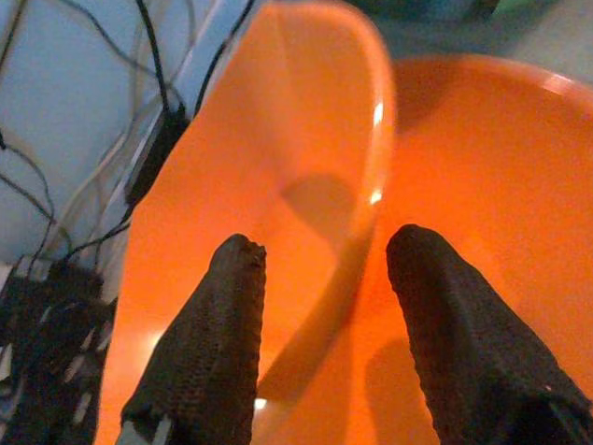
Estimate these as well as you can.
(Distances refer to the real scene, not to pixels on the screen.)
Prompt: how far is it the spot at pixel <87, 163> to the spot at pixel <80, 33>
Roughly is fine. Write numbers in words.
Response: Six inches.

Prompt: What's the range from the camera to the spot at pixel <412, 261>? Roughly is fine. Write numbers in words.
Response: Three inches.

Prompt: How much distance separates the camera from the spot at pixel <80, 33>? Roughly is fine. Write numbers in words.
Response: Fifteen inches.

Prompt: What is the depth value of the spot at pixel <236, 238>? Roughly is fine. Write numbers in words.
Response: Four inches.

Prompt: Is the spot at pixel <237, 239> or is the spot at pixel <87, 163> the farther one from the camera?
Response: The spot at pixel <87, 163>.

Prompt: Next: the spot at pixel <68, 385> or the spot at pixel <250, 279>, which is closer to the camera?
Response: The spot at pixel <250, 279>.

